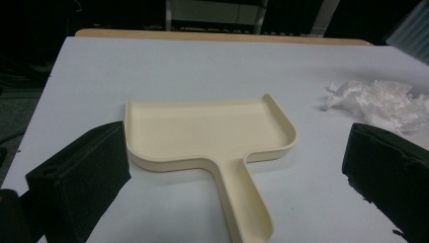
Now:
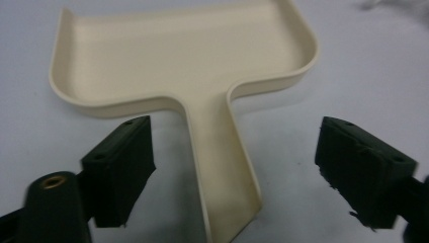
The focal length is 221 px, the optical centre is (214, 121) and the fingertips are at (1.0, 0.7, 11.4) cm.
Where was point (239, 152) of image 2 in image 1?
[255, 195]
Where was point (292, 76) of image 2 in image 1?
[283, 150]
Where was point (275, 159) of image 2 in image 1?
[277, 205]
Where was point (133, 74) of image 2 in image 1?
[174, 143]
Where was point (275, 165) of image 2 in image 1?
[277, 209]
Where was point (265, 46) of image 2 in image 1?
[262, 129]
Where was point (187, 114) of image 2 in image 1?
[220, 170]
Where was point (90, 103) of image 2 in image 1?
[150, 159]
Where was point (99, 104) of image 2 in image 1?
[157, 160]
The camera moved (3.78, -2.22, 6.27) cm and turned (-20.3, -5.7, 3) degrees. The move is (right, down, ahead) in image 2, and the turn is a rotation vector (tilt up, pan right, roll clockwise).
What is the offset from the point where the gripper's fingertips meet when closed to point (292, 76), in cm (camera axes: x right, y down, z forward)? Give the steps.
Same point in image 1: (283, 150)
Lens distortion: small
Without the rotation = (283, 150) rotated by (20.3, 5.7, -3) degrees = (309, 66)
Disparity in x = 309 - 292 = 17 px
Pixels from centre = 309 - 214 = 95 px
Depth = (focal length * move right - pixels from centre * move ahead) / disparity = (221 * 3.78 - 95 * 6.27) / 17 = (835.38 - 595.65) / 17 = 239.73 / 17 = 14.1 cm
Right of the camera = (x - centre x) * depth / focal length = (292 - 214) * 14.1 / 221 = 5.0 cm
Down from the camera = (y - centre y) * depth / focal length = (76 - 121) * 14.1 / 221 = -2.9 cm
Offset = (right, down, depth) - fingertips = (5.0, -2.9, 14.1) - (1.0, 0.7, 11.4) = (4.0, -3.6, 2.7) cm
Would the fingertips close on that exact spot? no
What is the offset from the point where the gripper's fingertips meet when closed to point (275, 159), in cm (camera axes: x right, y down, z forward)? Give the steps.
Same point in image 1: (277, 205)
Lens distortion: small
Without the rotation = (277, 205) rotated by (20.3, 5.7, -3) degrees = (299, 120)
Disparity in y = 120 - 159 = -39 px
Pixels from centre = 120 - 121 = -1 px
Depth = (focal length * move down - pixels from centre * move ahead) / disparity = (221 * (-2.22) - (-1) * 6.27) / (-39) = (-490.62 - (-6.27)) / (-39) = -484.35 / (-39) = 12.4 cm
Right of the camera = (x - centre x) * depth / focal length = (275 - 214) * 12.4 / 221 = 3.4 cm
Down from the camera = (y - centre y) * depth / focal length = (159 - 121) * 12.4 / 221 = 2.1 cm
Offset = (right, down, depth) - fingertips = (3.4, 2.1, 12.4) - (1.0, 0.7, 11.4) = (2.4, 1.4, 1.0) cm
Would the fingertips close on that exact spot? maybe
